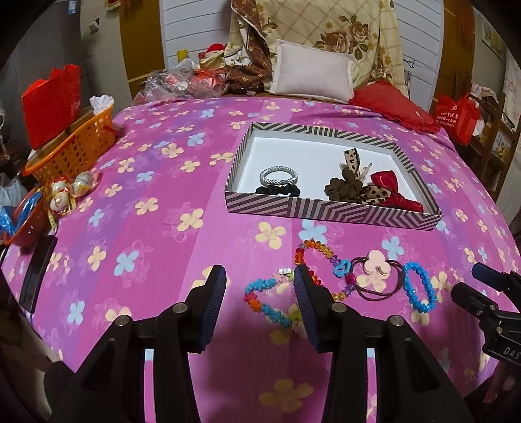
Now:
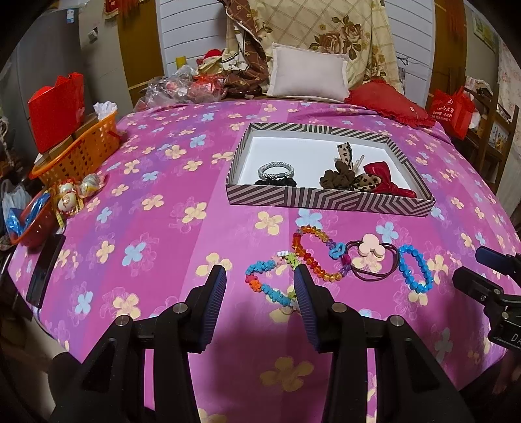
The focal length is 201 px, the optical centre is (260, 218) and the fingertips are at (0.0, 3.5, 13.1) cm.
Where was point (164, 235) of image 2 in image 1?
[158, 244]
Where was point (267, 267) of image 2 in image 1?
[268, 286]
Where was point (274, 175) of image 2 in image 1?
[277, 181]
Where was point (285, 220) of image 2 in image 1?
[287, 233]
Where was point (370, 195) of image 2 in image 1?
[378, 208]
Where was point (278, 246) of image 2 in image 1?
[280, 262]
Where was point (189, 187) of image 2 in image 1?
[185, 190]
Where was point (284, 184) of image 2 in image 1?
[287, 192]
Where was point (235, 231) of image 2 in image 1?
[234, 243]
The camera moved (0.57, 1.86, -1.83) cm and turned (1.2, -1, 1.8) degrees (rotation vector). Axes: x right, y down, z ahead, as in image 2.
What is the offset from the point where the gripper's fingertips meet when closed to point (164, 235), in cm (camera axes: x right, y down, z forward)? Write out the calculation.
Match in image 1: (158, 244)
Lens distortion: too large to triangulate
Depth by eye: about 25.0 cm
Right of the camera: about -13.1 cm
Down from the camera: about 2.3 cm
Offset = (right, down, depth) - fingertips = (-13.1, 2.3, 25.0) - (0.0, 3.5, 13.1) = (-13.1, -1.2, 11.9) cm
Would the fingertips close on that exact spot? no
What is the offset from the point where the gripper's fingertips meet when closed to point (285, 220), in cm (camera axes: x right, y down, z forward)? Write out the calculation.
Match in image 1: (287, 233)
Lens distortion: small
Corrected for the turn = (287, 233) rotated by (-1.2, 1, -1.8) degrees = (291, 236)
Disparity in y = 236 - 220 = 16 px
Pixels from centre = 236 - 218 = 18 px
Depth = (focal length * move down - pixels from centre * move ahead) / disparity = (201 * 1.86 - 18 * (-1.83)) / 16 = (373.86 - (-32.94)) / 16 = 406.8 / 16 = 25.4 cm
Right of the camera = (x - centre x) * depth / focal length = (285 - 260) * 25.4 / 201 = 3.2 cm
Down from the camera = (y - centre y) * depth / focal length = (220 - 218) * 25.4 / 201 = 0.3 cm
Offset = (right, down, depth) - fingertips = (3.2, 0.3, 25.4) - (0.0, 3.5, 13.1) = (3.2, -3.2, 12.3) cm
Would the fingertips close on that exact spot? no
